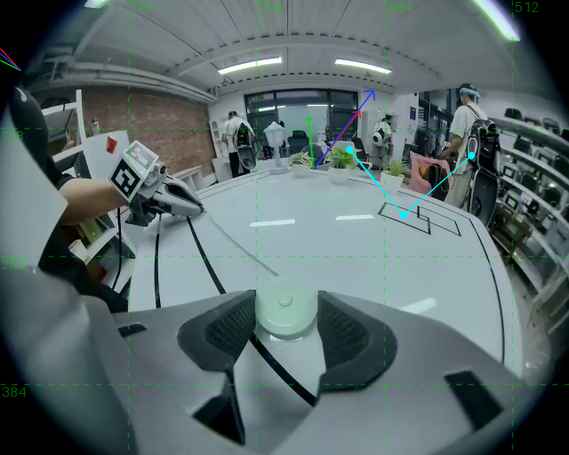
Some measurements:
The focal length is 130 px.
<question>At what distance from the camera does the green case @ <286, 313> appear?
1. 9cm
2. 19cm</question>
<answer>1.</answer>
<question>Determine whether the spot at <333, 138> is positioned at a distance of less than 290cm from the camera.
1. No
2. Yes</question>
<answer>1.</answer>
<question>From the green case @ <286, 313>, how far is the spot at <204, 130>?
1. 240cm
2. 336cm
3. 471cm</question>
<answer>3.</answer>
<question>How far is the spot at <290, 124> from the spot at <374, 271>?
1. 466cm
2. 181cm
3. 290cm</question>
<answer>1.</answer>
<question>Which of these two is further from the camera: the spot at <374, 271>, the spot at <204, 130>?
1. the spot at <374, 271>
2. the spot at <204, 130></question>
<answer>2.</answer>
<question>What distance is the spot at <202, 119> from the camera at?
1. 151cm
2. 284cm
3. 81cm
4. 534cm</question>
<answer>2.</answer>
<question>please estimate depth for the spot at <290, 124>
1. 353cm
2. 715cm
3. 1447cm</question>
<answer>1.</answer>
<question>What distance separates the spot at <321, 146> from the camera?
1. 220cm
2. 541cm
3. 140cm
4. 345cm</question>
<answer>4.</answer>
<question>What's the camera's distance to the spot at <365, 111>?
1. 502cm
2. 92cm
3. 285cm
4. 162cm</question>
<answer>3.</answer>
